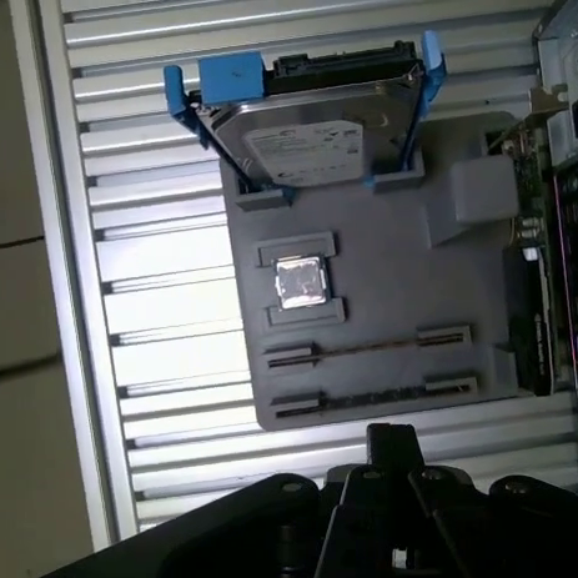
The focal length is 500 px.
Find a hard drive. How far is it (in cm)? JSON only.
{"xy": [312, 139], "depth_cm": 25.5}
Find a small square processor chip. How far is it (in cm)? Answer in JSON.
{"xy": [302, 282], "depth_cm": 34.6}
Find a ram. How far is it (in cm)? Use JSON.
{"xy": [368, 400], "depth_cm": 36.0}
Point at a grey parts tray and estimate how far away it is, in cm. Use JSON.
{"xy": [381, 267], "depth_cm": 35.7}
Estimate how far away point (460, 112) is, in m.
0.36
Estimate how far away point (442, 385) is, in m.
0.34
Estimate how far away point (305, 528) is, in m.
0.11
